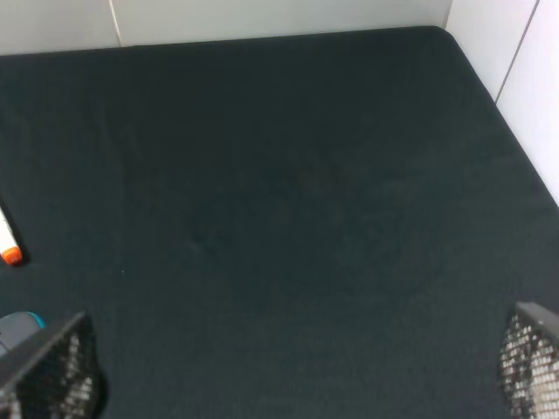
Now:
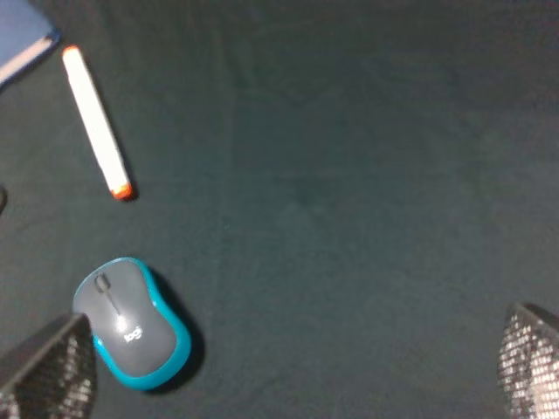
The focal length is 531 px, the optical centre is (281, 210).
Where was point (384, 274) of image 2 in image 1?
[278, 285]
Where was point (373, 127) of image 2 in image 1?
[249, 174]
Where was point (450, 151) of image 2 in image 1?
[317, 183]
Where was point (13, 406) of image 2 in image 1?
on the gripper
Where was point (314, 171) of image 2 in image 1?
[202, 214]
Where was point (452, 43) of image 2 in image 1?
[303, 109]
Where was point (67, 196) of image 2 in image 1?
out of view
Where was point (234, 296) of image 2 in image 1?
[134, 330]
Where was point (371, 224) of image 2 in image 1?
[259, 247]
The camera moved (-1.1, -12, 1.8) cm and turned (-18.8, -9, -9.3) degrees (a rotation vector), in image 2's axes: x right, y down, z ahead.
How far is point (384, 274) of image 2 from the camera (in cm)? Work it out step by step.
Match in image 1: (278, 285)
Lens distortion: small
With the camera's turn undone = (278, 285) rotated by (18.8, 9, 9.3) degrees = (365, 115)
Shift in y = 115 - 274 = -159 px
Pixels from centre = 115 - 210 = -95 px
Depth = (focal length * move down - pixels from centre * move ahead) / shift = (531 * (-12) - (-95) * 1.8) / (-159) = (-6372 - (-171)) / (-159) = -6201 / (-159) = 39.0 cm
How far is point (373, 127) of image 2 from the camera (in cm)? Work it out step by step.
Match in image 1: (249, 174)
Lens distortion: small
With the camera's turn undone = (249, 174) rotated by (18.8, 9, 9.3) degrees = (356, -10)
Shift in y = -10 - 127 = -137 px
Pixels from centre = -10 - 210 = -220 px
Depth = (focal length * move down - pixels from centre * move ahead) / shift = (531 * (-12) - (-220) * 1.8) / (-137) = (-6372 - (-396)) / (-137) = -5976 / (-137) = 43.6 cm
